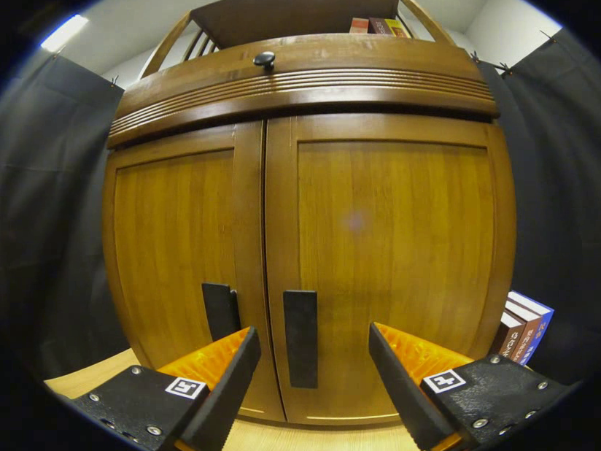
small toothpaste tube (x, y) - Small toothpaste tube not visible.
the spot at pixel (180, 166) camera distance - 27 cm.
